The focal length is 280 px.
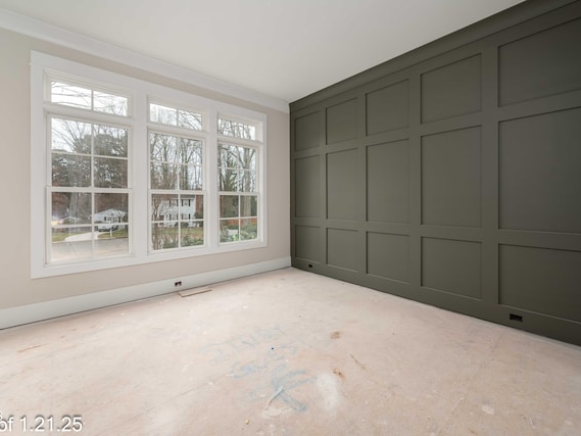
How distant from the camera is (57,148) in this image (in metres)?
3.06

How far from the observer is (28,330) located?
2.72m

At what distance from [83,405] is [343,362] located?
172 cm

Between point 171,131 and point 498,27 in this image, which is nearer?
point 498,27

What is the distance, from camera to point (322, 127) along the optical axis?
179 inches

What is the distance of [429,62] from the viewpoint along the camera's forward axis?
3.21m

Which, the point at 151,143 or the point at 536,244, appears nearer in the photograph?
the point at 536,244

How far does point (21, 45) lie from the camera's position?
2.80m

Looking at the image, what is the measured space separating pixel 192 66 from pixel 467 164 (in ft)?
11.9

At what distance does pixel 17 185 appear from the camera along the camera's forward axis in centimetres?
279

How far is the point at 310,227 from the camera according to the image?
191 inches

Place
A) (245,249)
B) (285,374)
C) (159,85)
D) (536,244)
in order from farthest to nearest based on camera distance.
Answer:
(245,249) > (159,85) > (536,244) > (285,374)

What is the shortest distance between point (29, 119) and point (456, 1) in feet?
14.1

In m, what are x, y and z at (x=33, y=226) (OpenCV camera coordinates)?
(-2.63, 0.08, 2.87)

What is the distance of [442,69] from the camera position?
122 inches

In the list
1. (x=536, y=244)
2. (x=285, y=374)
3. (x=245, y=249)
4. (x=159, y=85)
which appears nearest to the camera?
(x=285, y=374)

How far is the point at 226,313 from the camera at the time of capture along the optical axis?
10.1 feet

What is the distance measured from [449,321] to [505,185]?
1.49 metres

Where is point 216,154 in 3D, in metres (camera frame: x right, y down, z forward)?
(-1.11, -0.96, 4.20)

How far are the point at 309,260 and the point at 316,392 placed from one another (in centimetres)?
312

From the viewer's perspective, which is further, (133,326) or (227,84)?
(227,84)

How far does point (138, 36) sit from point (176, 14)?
66cm

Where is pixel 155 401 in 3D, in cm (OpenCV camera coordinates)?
(-83, 114, 172)
